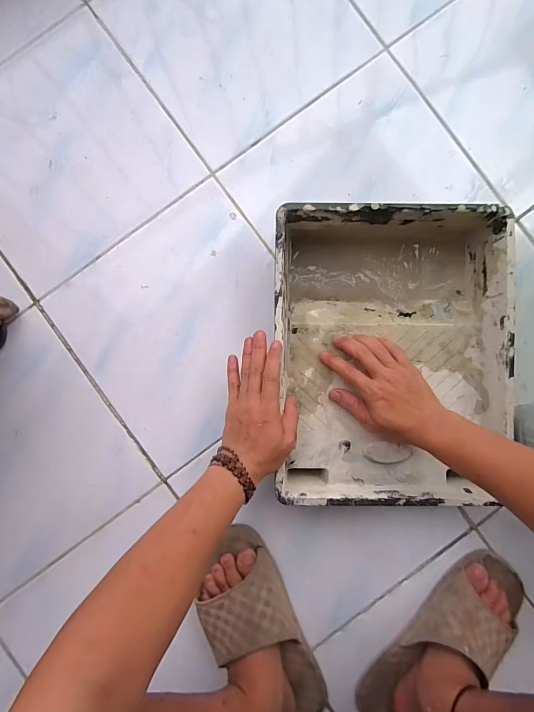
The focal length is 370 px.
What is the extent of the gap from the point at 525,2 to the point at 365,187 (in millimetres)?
343

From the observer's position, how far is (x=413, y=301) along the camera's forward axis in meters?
0.506

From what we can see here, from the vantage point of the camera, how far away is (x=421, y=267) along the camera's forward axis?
513 mm

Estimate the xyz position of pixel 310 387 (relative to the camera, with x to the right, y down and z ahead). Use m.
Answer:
(0.055, 0.040, 0.472)

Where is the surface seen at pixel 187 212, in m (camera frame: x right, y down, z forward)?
(-0.110, -0.200, 0.518)

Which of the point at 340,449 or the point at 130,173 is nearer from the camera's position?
the point at 340,449

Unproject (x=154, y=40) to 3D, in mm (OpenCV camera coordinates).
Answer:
(-160, -450, 529)

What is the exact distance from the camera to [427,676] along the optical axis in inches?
17.59

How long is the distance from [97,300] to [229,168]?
0.260m

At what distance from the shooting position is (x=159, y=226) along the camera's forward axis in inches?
20.28

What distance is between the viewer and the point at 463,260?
0.503 meters

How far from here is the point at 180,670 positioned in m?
0.475

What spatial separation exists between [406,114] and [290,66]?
0.177 metres

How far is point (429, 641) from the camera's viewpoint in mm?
456

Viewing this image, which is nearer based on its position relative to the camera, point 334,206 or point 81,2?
point 334,206

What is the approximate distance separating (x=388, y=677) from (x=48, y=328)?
2.121 ft

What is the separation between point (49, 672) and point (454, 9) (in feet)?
2.743

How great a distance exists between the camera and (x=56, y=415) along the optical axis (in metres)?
0.511

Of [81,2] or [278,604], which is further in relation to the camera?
[81,2]

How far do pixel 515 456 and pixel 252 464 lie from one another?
25.1 centimetres

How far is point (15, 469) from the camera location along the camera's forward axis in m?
0.511
